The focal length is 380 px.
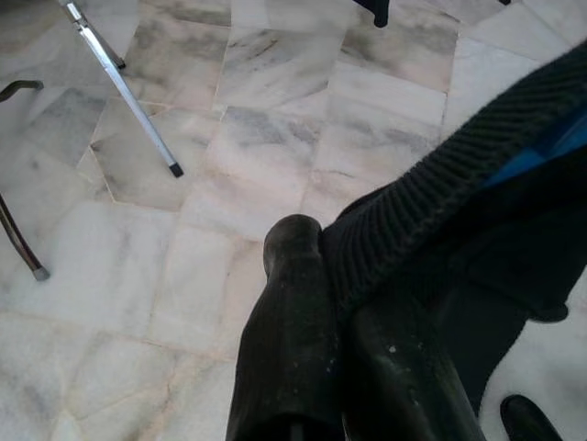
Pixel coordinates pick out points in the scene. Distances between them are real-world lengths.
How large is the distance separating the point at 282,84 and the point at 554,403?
35.65 inches

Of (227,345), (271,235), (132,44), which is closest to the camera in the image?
(271,235)

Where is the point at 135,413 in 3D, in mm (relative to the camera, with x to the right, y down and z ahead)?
(-296, 352, 682)

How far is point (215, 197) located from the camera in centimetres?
86.4

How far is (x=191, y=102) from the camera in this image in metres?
0.99

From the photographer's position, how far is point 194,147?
928 mm

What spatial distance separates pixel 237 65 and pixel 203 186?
396 mm

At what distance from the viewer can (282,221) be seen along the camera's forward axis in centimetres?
10.6

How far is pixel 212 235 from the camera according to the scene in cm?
82.2

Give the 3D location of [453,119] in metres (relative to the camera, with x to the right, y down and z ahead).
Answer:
(0.388, -0.252, 0.918)

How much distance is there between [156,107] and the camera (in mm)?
992

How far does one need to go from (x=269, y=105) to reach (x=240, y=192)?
0.870ft

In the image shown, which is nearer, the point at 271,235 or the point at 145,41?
the point at 271,235

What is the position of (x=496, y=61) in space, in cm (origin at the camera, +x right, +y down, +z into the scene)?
(53.5, -43.0, 99.1)

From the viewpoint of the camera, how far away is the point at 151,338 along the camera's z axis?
736 millimetres

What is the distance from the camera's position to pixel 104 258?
32.12 inches

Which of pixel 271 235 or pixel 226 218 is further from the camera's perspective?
pixel 226 218

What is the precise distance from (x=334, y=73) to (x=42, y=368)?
95.3 centimetres

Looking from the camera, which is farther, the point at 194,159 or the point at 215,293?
the point at 194,159

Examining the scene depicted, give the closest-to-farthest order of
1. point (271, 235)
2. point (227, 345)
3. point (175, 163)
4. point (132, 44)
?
point (271, 235) < point (227, 345) < point (175, 163) < point (132, 44)

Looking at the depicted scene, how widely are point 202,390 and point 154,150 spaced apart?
574 millimetres

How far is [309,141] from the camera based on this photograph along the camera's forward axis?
36.01 inches

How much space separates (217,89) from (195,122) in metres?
0.12
